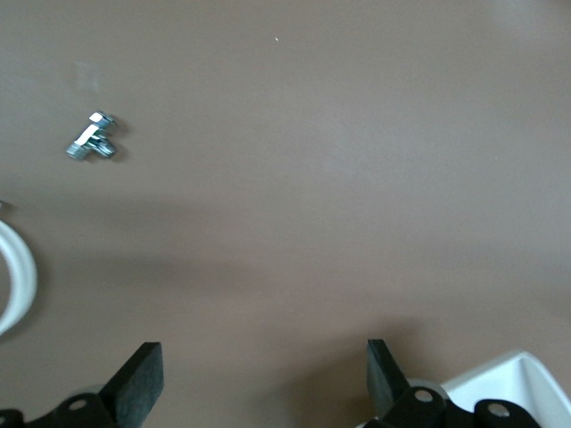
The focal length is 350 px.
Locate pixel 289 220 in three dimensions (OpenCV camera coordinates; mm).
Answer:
(2, 3, 430)

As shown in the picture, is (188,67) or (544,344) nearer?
(188,67)

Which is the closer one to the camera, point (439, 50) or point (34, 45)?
point (34, 45)

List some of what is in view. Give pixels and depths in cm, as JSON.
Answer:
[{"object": "metal fitting", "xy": [92, 135], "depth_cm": 36.8}]

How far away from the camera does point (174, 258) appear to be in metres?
0.414

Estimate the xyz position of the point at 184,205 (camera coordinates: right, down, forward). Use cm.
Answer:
(-12.3, -1.5, 40.7)

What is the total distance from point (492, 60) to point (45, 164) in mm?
553

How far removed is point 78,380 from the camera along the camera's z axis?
0.417m

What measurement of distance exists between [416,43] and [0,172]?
50.0cm

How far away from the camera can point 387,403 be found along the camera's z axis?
0.386 ft

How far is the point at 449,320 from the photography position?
19.12 inches

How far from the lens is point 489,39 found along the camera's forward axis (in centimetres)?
43.6

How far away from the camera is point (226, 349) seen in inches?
17.36

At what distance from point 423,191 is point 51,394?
0.527 meters

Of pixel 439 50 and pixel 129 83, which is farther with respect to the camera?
pixel 439 50

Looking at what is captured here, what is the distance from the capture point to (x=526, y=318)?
0.505m

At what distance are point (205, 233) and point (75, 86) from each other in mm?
213

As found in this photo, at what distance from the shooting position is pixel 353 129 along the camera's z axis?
42.6cm
